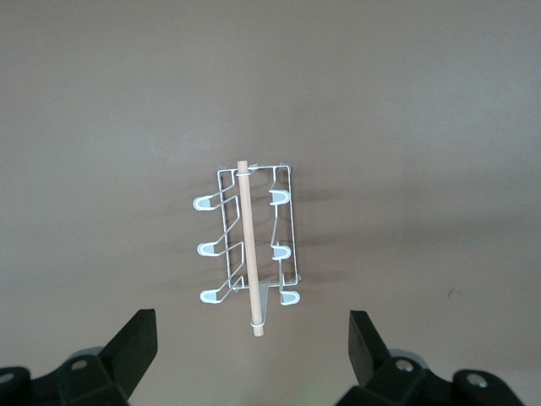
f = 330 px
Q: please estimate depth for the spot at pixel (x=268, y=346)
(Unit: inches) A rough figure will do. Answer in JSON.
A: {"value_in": 26}
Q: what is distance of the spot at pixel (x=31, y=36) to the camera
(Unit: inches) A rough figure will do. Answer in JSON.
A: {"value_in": 23}
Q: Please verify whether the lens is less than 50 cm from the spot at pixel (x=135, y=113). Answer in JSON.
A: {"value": false}
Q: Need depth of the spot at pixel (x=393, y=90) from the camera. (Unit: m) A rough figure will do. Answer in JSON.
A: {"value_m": 0.58}
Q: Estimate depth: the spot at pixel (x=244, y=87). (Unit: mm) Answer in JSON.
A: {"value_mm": 590}
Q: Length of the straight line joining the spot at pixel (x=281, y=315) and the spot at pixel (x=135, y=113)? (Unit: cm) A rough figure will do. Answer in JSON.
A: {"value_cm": 48}
